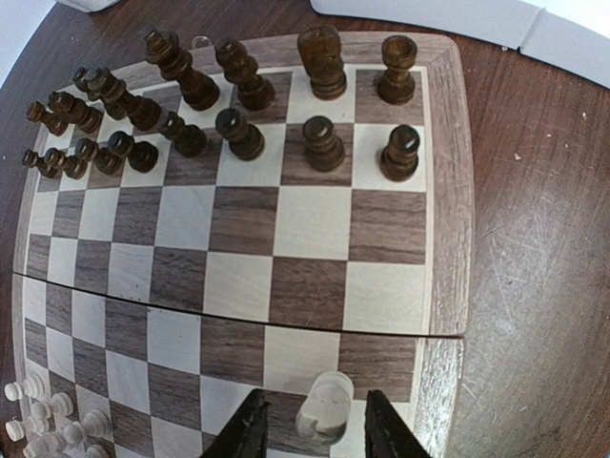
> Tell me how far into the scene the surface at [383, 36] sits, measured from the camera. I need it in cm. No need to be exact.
That's 14cm.
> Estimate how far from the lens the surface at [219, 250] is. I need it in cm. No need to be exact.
Depth: 14cm.
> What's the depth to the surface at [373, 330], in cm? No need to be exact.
That's 12cm.
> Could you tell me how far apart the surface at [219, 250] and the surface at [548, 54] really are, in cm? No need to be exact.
It's about 22cm.
